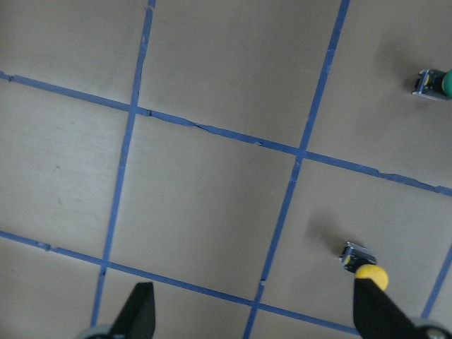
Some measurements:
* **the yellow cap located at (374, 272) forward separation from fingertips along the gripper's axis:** 9.3 inches
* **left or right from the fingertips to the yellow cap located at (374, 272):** right
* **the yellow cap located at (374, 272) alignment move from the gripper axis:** right by 6.6 inches, down by 3.6 inches
